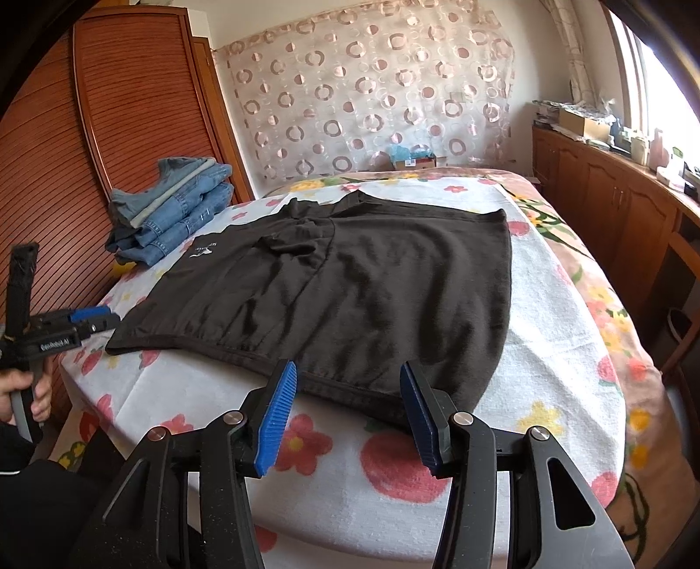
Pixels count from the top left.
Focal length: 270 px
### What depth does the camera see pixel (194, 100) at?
approx. 0.92 m

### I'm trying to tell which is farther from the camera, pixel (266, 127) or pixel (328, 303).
pixel (266, 127)

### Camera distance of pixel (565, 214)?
approx. 1.22 m

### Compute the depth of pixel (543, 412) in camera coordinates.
approx. 0.11 m

